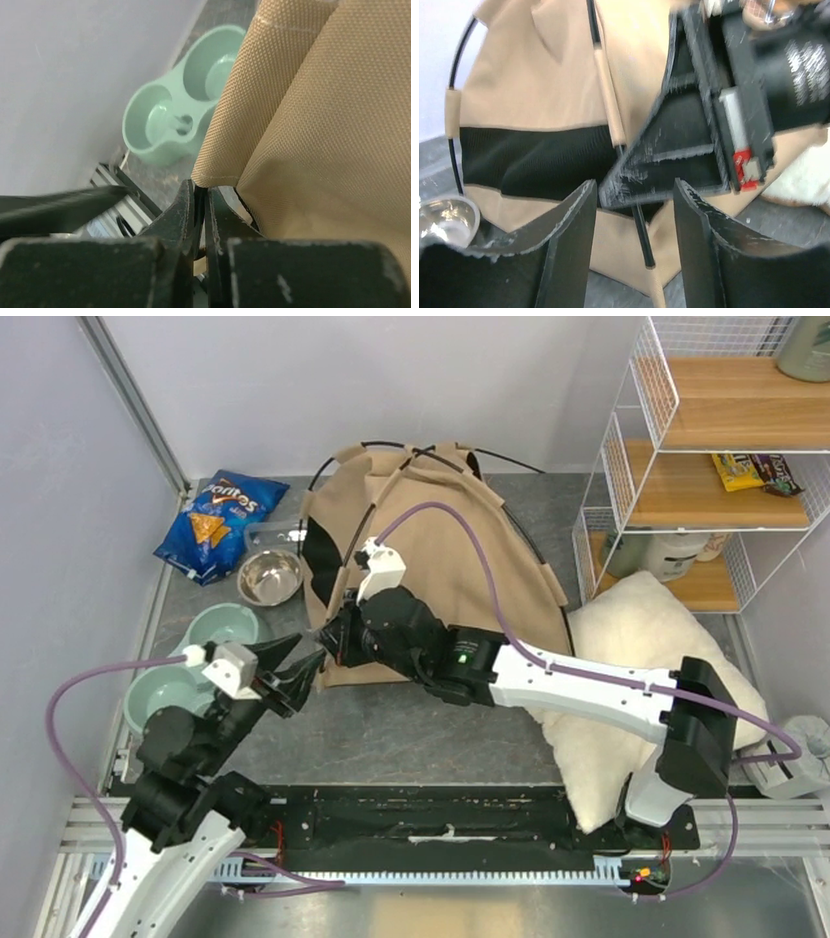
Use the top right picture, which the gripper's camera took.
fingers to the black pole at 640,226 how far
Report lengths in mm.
roughly 51 mm
